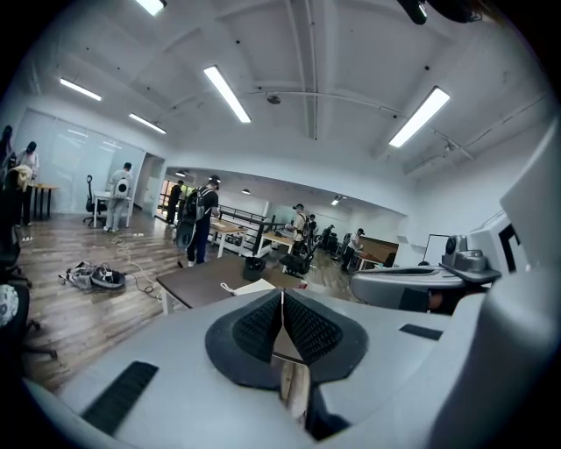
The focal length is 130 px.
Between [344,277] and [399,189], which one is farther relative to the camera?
[344,277]

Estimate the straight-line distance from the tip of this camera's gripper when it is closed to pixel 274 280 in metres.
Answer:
1.001

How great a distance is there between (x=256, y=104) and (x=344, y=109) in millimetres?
1906

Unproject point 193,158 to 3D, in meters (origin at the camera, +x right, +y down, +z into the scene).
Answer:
(-2.967, -2.218, 3.709)

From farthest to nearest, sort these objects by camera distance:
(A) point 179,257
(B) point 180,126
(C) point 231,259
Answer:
1. (B) point 180,126
2. (A) point 179,257
3. (C) point 231,259

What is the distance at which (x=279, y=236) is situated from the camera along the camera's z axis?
3.466 metres

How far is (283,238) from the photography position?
3322 mm

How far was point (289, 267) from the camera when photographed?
2.507 m

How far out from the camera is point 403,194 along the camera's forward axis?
2524 mm

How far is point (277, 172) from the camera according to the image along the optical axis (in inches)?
124.50

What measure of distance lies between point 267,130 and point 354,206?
14.278 feet

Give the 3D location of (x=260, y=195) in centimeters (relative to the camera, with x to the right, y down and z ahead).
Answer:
(-88.5, -120.0, 553.2)

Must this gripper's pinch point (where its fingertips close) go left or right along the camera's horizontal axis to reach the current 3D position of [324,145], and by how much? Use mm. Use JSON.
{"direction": "right", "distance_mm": 1060}

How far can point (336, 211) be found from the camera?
5251 mm

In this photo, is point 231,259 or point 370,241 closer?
point 231,259

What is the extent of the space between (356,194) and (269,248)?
117.92 inches

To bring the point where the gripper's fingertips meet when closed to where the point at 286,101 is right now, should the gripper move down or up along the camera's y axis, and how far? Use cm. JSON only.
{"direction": "up", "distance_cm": 258.9}

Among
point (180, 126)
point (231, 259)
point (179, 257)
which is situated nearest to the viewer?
point (231, 259)

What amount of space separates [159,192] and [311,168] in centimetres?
553.2

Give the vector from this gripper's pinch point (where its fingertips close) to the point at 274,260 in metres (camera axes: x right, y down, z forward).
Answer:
(-0.201, 1.001, 3.595)

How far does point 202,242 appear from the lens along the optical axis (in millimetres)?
2118

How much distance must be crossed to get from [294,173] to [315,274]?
2712 millimetres

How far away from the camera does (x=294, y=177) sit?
10.115ft

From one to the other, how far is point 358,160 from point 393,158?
0.960 m

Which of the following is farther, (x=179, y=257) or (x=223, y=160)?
(x=223, y=160)

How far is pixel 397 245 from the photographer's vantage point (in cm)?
308.9

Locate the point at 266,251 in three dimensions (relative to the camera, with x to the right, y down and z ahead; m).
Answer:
(-0.456, 0.848, 4.062)
